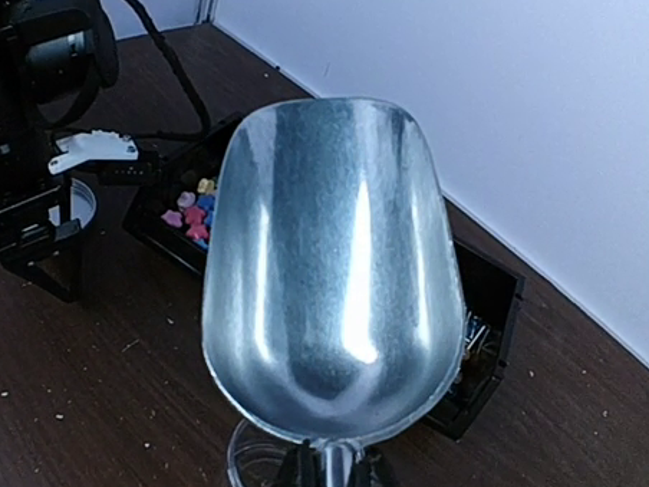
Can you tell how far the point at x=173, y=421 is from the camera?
35.7 centimeters or so.

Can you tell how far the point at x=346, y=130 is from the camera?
14.2 centimeters or so.

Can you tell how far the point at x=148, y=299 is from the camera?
42.4 centimeters or so.

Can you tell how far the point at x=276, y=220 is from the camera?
13.0 centimeters or so.

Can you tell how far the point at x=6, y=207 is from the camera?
30.0 centimeters or so.

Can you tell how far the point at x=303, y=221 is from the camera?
13.1 centimeters or so.

